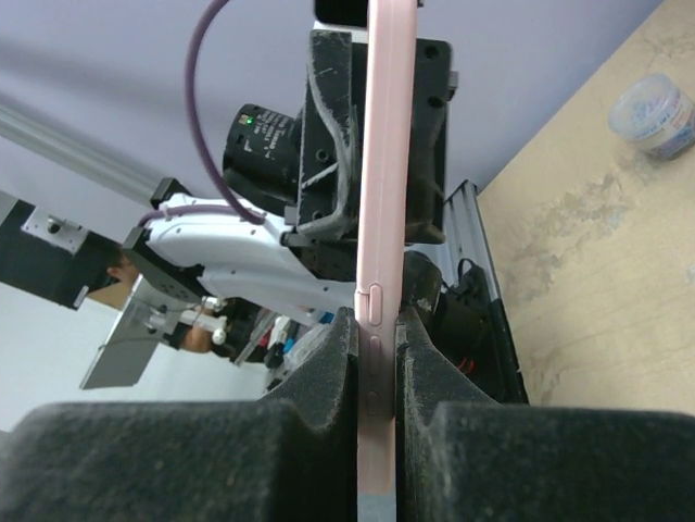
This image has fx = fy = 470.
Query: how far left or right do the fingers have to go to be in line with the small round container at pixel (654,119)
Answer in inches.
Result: Right: 9.1 inches.
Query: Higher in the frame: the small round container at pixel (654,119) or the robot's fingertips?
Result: The small round container at pixel (654,119).
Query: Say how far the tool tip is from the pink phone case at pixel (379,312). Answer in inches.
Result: 1.4 inches.
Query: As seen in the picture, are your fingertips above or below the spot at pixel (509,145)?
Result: Below.
